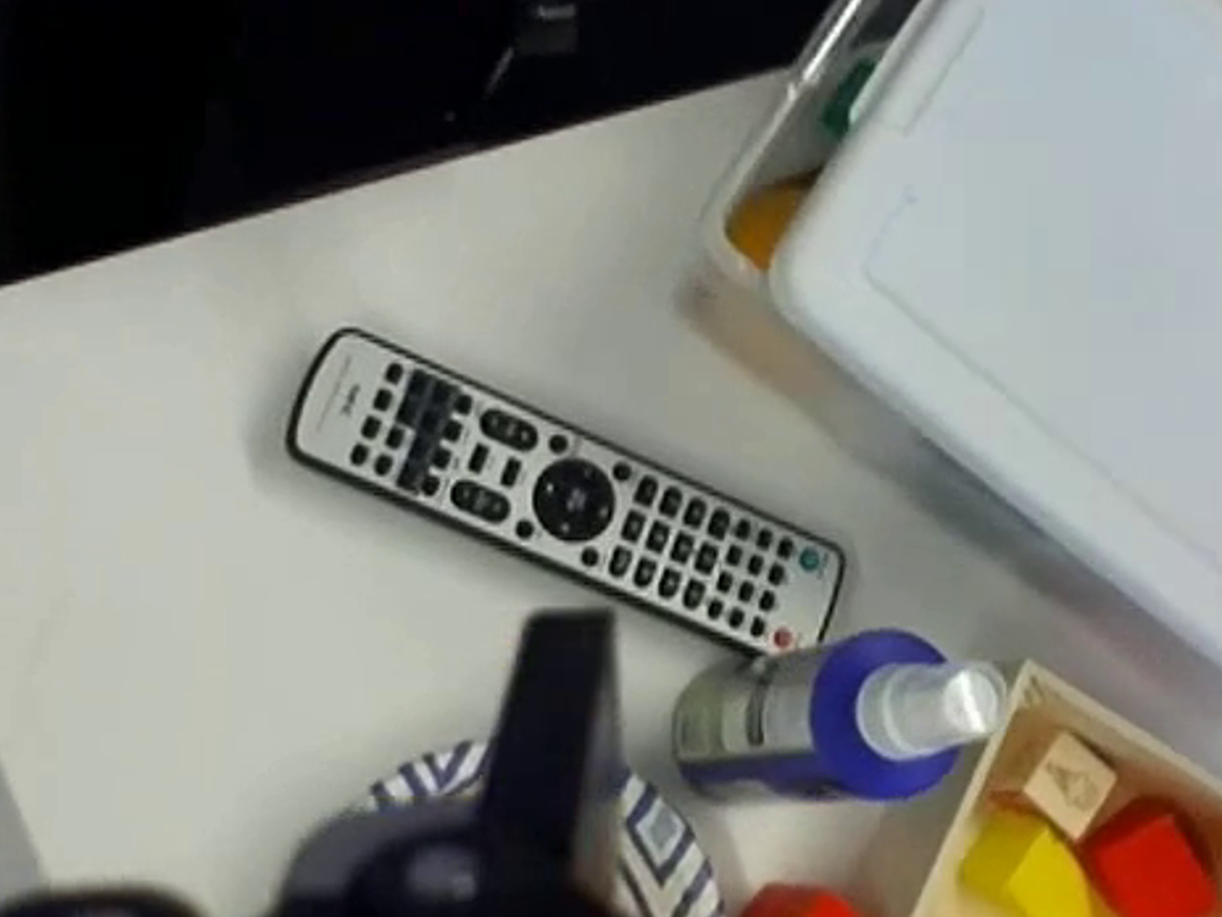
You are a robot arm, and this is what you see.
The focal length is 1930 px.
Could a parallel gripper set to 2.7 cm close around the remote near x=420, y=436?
nope

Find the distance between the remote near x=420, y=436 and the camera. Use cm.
Looks like 67.5 cm.

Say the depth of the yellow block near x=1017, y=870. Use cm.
73.9 cm, roughly.

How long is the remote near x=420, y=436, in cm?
21.1 cm or so.

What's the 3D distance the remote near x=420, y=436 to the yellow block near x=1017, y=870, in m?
Estimated: 0.280 m.

